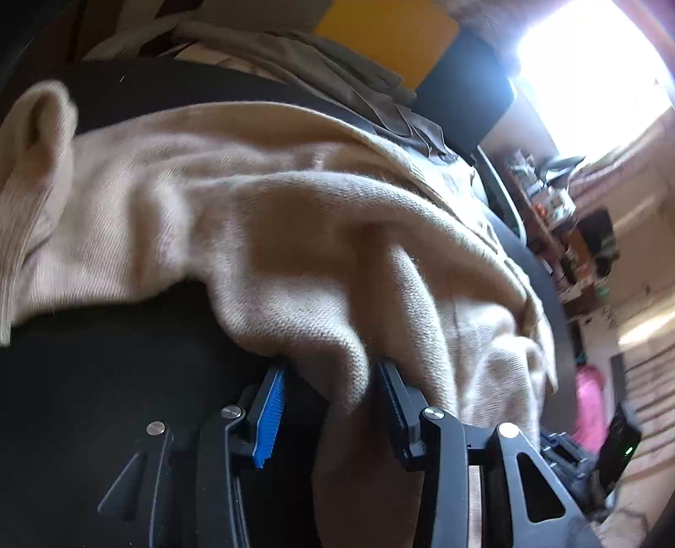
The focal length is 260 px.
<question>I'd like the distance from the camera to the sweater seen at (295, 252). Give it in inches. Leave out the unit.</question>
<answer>4.8</answer>
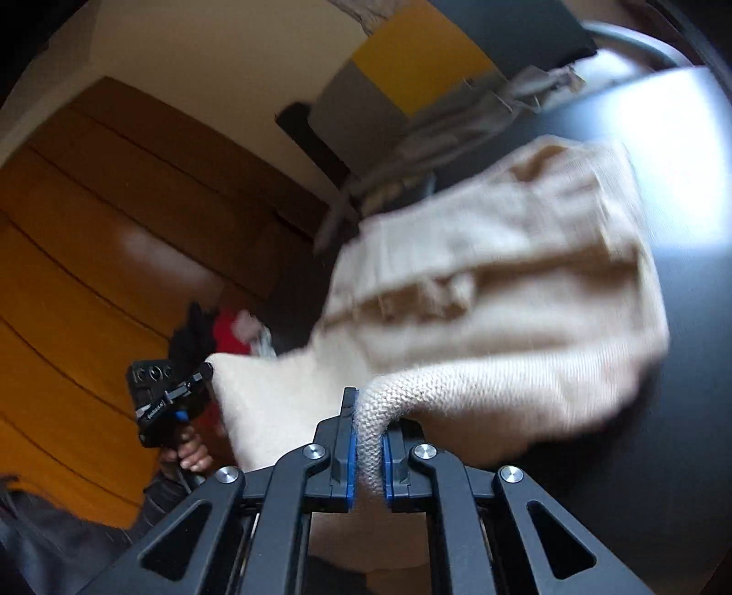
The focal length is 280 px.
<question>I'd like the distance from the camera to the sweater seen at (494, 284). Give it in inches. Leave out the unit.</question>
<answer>8.3</answer>
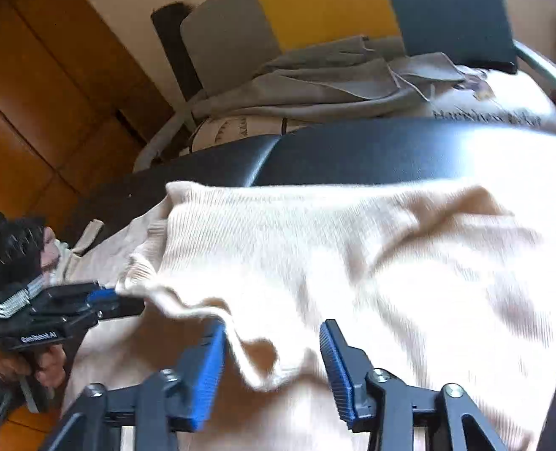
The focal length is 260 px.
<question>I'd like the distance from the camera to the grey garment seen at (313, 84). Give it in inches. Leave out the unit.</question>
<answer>21.8</answer>
